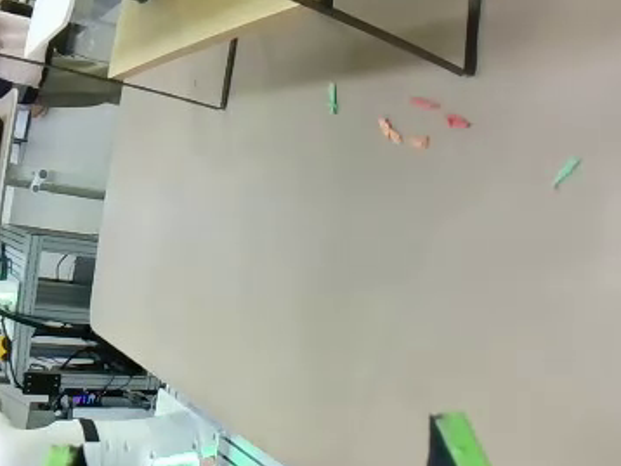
Question: How far off is the point at (320,101) from whoever took this picture?
Answer: About 63.4 centimeters.

Question: Tell me the distance between the camera and the point at (503,376).
Answer: 42.5 centimeters, roughly.

Question: Could you estimate how far the point at (70,378) is from the camera?
Answer: Roughly 231.6 centimeters.

Question: I need to know which is nearer the camera, the point at (9,241) or the point at (61,141).
Answer: Going with the point at (9,241).

Question: Straight-line distance, the point at (503,376) to the point at (70,378)?
Answer: That's roughly 223.6 centimeters.

Question: Given the point at (399,239) and the point at (276,103), return the one closer to the camera.
Answer: It's the point at (399,239).

